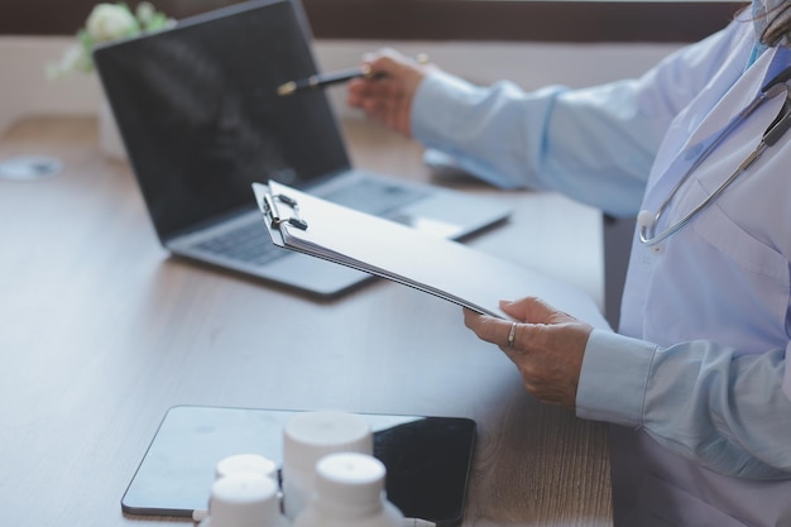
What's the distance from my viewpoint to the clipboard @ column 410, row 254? It's roughly 149.9 cm from the lens.
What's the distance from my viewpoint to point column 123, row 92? It's roughly 172.0 cm from the lens.
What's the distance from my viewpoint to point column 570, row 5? It's roughly 214.5 cm from the lens.
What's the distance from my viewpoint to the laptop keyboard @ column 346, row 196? It's roughly 186.4 cm from the lens.
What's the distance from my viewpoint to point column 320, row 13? It's roughly 218.4 cm from the lens.
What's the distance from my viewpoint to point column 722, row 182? It's roughly 144.5 cm from the lens.
